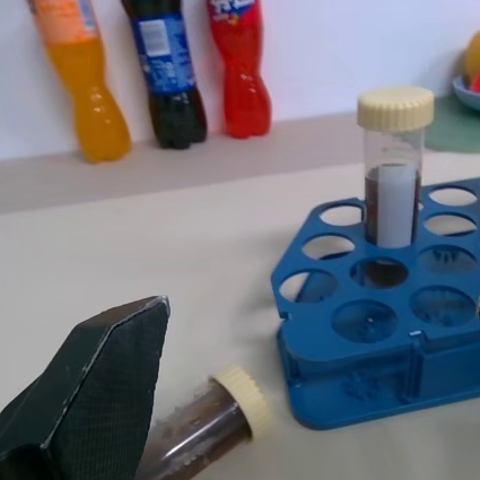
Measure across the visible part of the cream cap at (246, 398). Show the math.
True size ≈ 3.0 cm
Edges: (227, 368), (266, 429)
Size in pixels = sqrt((266 - 227)^2 + (429 - 368)^2) = 72 px
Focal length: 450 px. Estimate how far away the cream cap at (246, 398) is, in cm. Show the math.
Depth = focal length * true size / size in pixels = 450 * 3.0 / 72 = 18.8 cm
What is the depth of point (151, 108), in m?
0.539
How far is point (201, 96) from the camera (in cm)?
55.4
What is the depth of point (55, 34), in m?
0.463
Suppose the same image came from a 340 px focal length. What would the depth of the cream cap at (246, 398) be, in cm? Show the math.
Depth = focal length * true size / size in pixels = 340 * 3.0 / 72 = 14.2 cm
